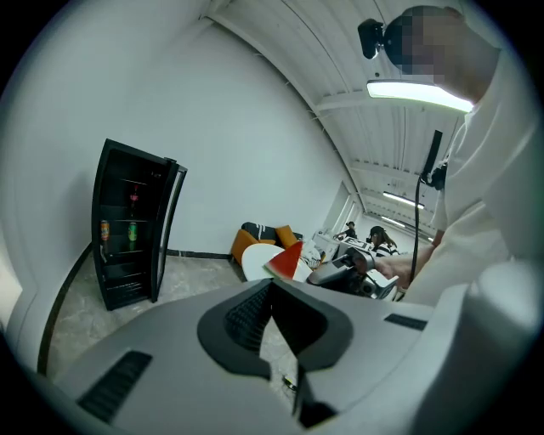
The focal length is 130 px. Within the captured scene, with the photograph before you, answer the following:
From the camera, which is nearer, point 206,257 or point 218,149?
point 218,149

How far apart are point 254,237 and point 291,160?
1.24 metres

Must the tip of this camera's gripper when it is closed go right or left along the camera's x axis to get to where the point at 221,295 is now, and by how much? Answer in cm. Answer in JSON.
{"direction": "left", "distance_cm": 4.2}

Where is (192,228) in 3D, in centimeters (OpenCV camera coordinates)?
(-89.7, 13.0, 130.2)

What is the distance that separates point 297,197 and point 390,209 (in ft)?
14.19

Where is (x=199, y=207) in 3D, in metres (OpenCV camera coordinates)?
(-0.787, -0.104, 1.269)

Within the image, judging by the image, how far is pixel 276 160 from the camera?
64.15 inches

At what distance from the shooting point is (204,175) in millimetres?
1178

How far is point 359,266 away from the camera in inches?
8.76

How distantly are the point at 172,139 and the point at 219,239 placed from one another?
1221 millimetres

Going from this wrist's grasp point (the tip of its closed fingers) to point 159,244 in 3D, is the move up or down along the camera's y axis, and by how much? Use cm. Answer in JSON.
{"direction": "down", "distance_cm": 11.3}

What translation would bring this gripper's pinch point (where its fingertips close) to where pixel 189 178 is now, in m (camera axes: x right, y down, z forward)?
(-0.821, -0.430, 0.986)

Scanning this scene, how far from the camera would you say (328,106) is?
4.576 ft

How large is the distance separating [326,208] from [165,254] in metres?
3.12

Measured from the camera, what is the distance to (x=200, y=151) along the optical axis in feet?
3.47

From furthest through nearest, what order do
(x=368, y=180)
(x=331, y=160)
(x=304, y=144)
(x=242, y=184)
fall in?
(x=368, y=180) → (x=331, y=160) → (x=304, y=144) → (x=242, y=184)

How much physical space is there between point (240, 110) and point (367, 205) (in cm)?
546.9

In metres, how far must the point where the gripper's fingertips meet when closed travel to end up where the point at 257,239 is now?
1.75

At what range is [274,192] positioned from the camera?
182.0 cm

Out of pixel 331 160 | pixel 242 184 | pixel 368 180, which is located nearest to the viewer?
pixel 242 184

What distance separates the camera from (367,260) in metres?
0.21

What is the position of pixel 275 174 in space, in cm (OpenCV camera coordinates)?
(4.4, -59.3, 172.1)

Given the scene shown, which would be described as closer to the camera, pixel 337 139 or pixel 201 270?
pixel 201 270

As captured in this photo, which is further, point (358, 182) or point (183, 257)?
point (358, 182)

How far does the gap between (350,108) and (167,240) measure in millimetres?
2782

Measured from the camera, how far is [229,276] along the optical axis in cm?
146.0

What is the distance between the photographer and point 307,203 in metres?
2.41
